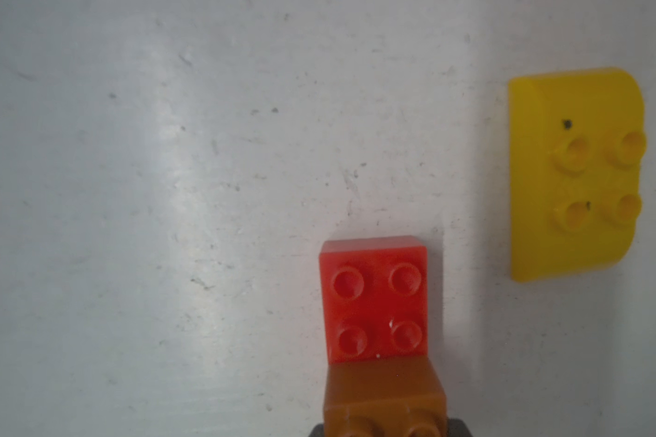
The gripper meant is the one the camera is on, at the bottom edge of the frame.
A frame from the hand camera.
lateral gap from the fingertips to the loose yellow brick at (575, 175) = 5.8 cm to the right
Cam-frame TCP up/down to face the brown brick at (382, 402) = Up
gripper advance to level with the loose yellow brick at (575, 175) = 3.0 cm
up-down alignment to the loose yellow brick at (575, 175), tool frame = 6.7 cm up
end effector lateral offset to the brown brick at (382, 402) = 0.1 cm to the right
